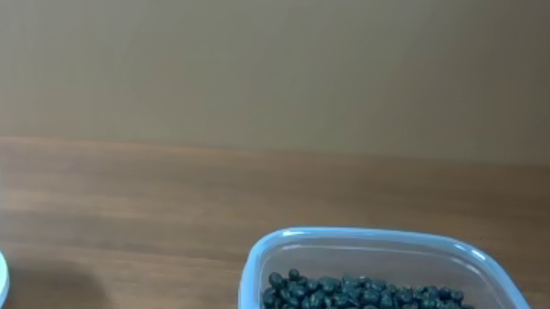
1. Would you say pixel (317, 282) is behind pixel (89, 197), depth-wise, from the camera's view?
No
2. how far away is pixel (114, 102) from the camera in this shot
61.1 centimeters
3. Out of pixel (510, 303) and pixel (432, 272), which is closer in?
Pixel (510, 303)
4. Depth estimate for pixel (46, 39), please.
57.9 centimeters
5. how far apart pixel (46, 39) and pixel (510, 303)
54.6 centimeters
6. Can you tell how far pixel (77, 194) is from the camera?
50.4 centimeters
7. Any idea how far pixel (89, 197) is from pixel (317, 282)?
27.8 centimeters
